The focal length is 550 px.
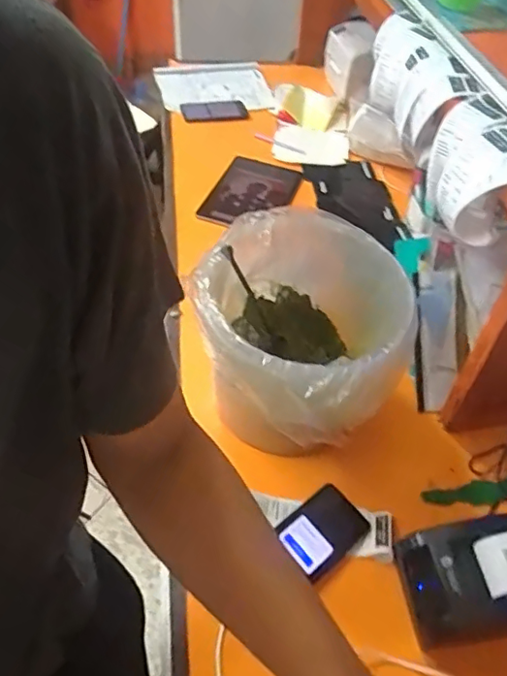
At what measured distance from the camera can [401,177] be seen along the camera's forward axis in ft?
3.93

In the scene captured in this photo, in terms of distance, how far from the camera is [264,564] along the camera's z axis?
0.41m

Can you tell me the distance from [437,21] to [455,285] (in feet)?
1.28

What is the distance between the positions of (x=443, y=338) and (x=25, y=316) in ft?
2.29

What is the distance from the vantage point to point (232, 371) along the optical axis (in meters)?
0.65

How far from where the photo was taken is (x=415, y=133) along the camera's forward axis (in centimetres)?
74.9

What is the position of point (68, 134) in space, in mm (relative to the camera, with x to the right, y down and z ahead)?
(-76, -83, 222)

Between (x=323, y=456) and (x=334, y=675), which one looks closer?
(x=334, y=675)

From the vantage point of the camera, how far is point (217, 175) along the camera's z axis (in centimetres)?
129.6

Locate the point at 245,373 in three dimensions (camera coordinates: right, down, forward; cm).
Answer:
(-0.8, 3.9, 62.5)

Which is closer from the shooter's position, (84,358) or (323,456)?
(84,358)

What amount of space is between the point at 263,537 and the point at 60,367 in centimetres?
21.0

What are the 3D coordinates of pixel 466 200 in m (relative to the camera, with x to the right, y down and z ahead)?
(0.237, -0.153, 0.595)

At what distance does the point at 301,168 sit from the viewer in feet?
4.08

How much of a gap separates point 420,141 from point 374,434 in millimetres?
417

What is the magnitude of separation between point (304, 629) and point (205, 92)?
139.5cm

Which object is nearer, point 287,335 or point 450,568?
point 450,568

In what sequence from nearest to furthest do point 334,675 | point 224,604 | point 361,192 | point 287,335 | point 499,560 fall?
point 334,675, point 224,604, point 499,560, point 287,335, point 361,192

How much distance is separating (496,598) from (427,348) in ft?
1.15

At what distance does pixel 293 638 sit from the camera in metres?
0.39

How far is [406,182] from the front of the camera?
118.4 cm

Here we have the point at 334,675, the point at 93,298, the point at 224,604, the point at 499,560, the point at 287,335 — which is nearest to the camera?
the point at 93,298

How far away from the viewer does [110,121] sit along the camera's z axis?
239 millimetres
